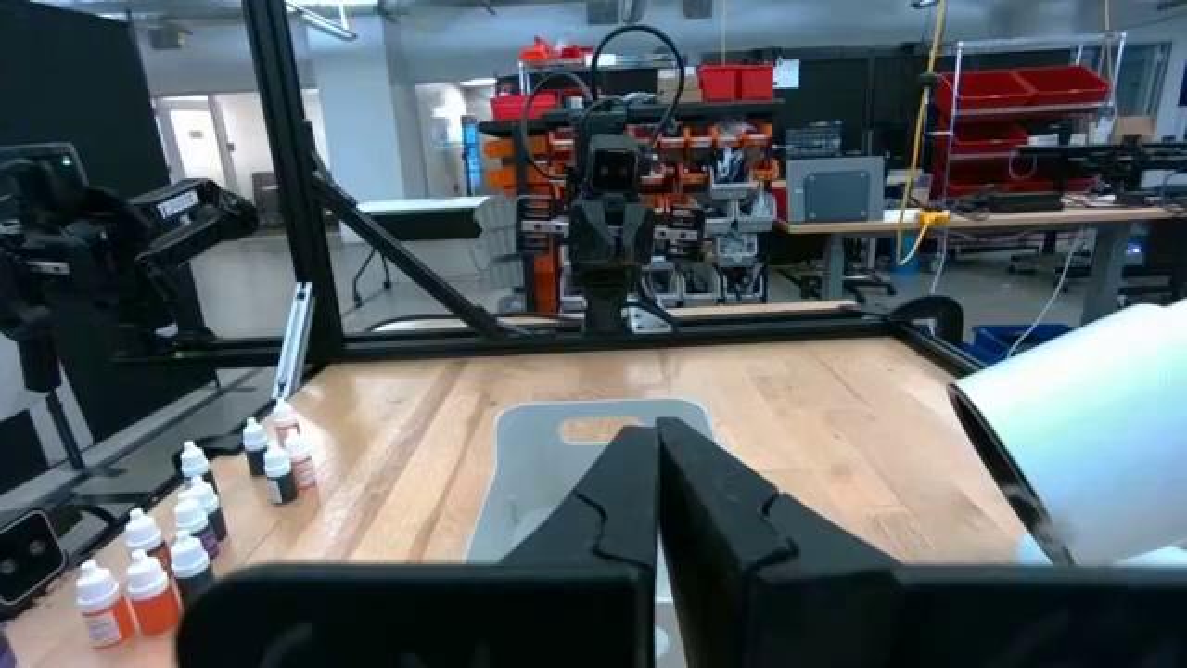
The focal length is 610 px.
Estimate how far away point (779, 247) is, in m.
2.50
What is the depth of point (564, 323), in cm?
81.8
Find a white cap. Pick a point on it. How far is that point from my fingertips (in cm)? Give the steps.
Where the fingertips would meet: pixel (654, 441), depth ~ 10.9 cm
White cap: pixel (97, 583), depth ~ 32.4 cm
Ahead = object depth - fingertip depth = 32.4 - 10.9 = 21.5 cm
Right of the fingertips ~ -28.0 cm
Down from the fingertips ~ 11.4 cm
Straight-line distance = sqrt(ahead**2 + right**2 + down**2) = sqrt(21.5**2 + (-28.0)**2 + 11.4**2) = 37.1 cm
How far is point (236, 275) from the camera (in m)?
3.94
